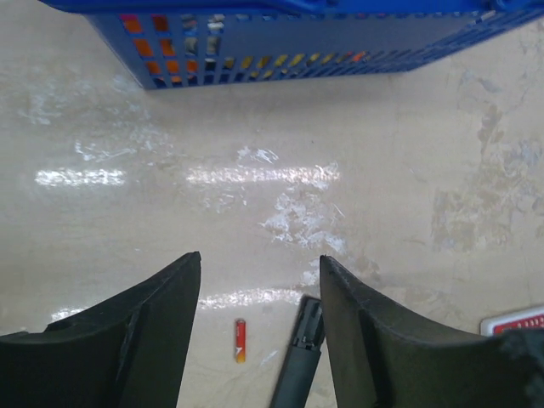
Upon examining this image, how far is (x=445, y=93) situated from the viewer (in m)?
0.44

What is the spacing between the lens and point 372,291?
3.98 inches

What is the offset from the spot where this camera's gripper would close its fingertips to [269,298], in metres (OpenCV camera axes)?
(-0.001, 0.079, 0.223)

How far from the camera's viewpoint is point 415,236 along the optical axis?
42.5cm

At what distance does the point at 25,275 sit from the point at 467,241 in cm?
51.5

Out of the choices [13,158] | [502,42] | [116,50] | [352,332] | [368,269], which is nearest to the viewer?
[352,332]

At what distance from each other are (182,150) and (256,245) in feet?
0.42

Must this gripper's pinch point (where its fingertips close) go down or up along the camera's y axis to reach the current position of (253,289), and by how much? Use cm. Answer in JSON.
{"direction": "down", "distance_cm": 6.7}

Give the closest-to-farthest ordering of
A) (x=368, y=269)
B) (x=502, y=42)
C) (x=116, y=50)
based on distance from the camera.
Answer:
1. (x=116, y=50)
2. (x=368, y=269)
3. (x=502, y=42)

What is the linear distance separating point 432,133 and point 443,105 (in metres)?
0.04

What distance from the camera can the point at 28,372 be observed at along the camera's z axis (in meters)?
0.05

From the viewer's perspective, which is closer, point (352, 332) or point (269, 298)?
point (352, 332)

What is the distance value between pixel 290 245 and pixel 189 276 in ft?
0.84

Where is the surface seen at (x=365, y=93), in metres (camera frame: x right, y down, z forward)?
(0.108, -0.138, 0.405)

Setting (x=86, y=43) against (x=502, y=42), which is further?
(x=502, y=42)

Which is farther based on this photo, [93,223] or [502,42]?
[502,42]

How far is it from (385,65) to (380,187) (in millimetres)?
141

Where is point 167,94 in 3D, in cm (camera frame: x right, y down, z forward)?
(-11.3, -11.6, 34.2)

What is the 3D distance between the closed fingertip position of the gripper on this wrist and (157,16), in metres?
0.14

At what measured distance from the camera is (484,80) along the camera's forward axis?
0.46 m

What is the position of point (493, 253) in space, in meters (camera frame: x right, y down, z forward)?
(0.304, 0.066, 0.461)

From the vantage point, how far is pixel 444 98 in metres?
0.44

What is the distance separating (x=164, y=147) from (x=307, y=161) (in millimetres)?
157

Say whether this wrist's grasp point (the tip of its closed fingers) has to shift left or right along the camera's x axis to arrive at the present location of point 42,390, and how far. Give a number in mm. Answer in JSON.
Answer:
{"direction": "left", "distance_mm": 29}

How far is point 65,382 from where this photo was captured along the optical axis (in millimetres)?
54

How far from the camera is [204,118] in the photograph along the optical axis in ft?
1.15

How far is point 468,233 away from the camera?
44.9 cm
